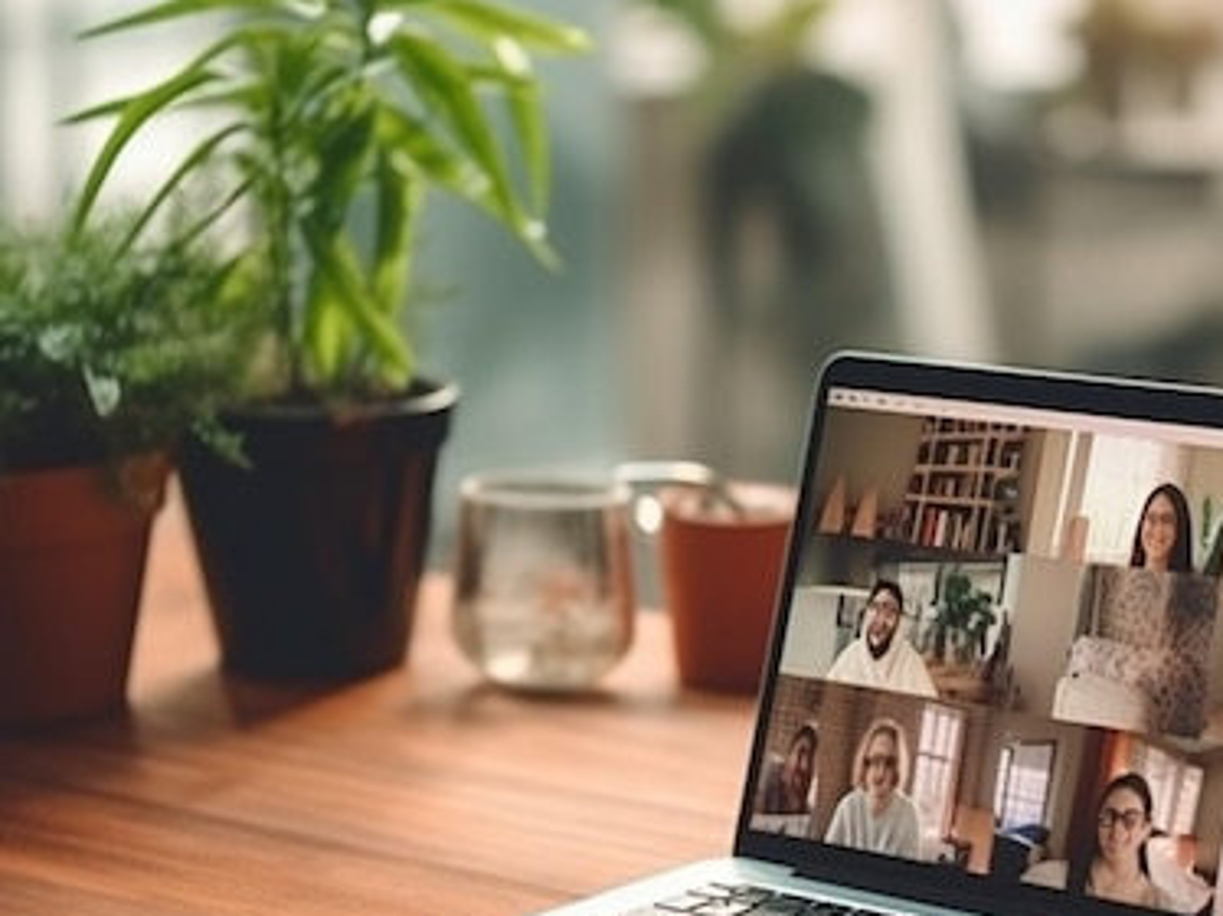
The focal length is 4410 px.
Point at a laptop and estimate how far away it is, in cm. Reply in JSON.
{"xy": [1034, 816], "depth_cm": 141.8}
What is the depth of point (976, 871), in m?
1.42
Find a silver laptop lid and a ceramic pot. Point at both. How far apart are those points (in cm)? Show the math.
Silver laptop lid: pixel (1155, 662), depth ≈ 141.2 cm
Ceramic pot: pixel (318, 534), depth ≈ 177.5 cm
Difference across the image ≈ 32.2 cm
Depth difference = 177.5 − 141.2 = 36.3 cm
Total distance = √(difference across the image² + depth difference²) = √(32.2² + 36.3²) = 48.5 cm
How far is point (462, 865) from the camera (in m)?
1.51
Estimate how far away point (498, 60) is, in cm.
182.9
